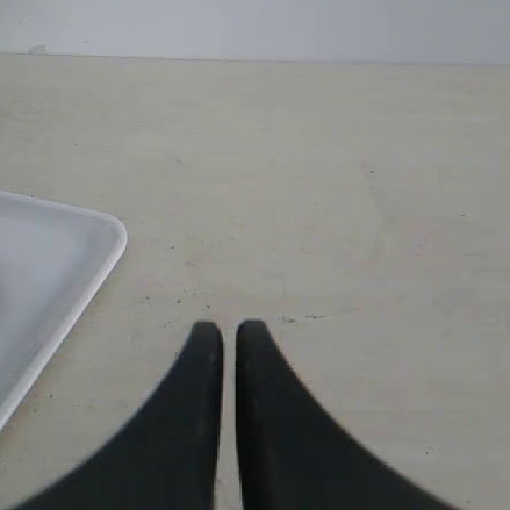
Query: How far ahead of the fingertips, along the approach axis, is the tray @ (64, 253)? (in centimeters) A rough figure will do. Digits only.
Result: 26
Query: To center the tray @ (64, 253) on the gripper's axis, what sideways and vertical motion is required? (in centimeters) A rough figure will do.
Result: left 12, down 10
